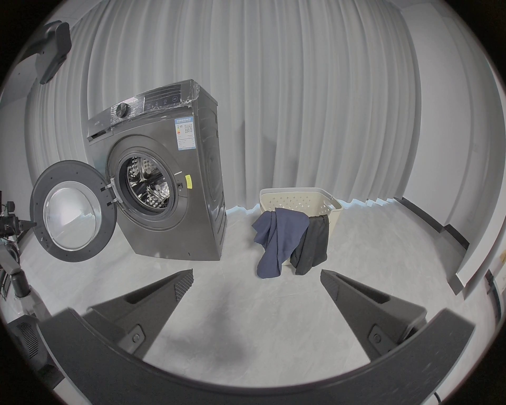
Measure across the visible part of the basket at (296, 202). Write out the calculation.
True size ≈ 40.2 cm
Endpoints: (262, 189), (337, 218)
Size in pixels = √((337 - 262)² + (218 - 189)²) = 80 px
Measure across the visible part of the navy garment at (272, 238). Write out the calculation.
True size ≈ 19.7 cm
Endpoints: (253, 227), (292, 251)
Size in pixels = √((292 - 253)² + (251 - 227)²) = 46 px
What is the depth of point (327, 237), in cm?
55.2
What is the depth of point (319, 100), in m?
0.808
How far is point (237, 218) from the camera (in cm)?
110.5
